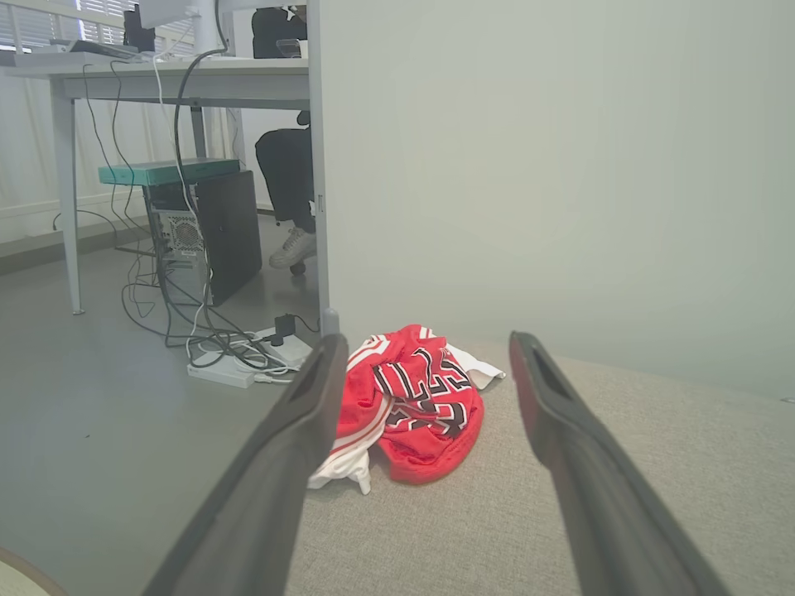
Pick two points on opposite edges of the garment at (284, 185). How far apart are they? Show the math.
Actual size ~ 36.2 cm
Endpoints: (283, 129), (286, 220)
Apparent size = sqrt((286 - 283)**2 + (220 - 129)**2) = 91 px
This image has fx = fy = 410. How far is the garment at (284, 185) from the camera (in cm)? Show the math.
Distance from the camera = focal length * actual size / apparent size = 410 * 36.2 / 91 = 163.1 cm
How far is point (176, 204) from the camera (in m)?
1.370
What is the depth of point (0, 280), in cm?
174.3
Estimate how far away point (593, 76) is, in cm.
64.6
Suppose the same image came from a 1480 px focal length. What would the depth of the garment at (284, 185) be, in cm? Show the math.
Distance from the camera = focal length * actual size / apparent size = 1480 * 36.2 / 91 = 588.7 cm
